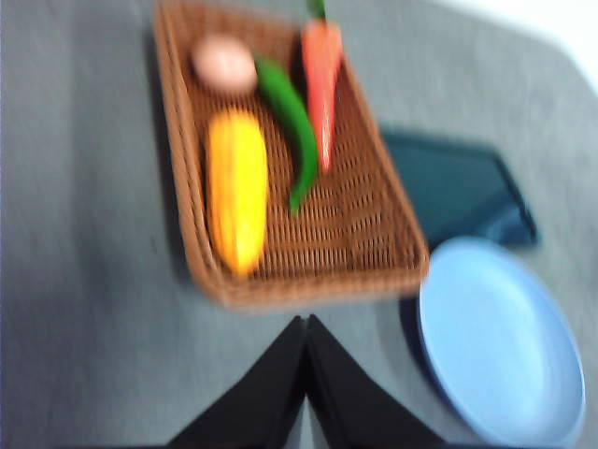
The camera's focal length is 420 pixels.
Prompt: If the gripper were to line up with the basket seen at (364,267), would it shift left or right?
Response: right

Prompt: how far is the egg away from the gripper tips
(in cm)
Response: 31.8 cm

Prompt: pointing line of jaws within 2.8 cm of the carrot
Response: no

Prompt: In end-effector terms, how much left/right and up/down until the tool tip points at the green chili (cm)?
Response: 1.5 cm left, 1.4 cm up

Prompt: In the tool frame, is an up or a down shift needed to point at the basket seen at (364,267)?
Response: down

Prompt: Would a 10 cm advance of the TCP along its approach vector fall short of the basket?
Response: yes

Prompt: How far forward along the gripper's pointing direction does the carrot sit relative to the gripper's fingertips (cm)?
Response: 32.9 cm

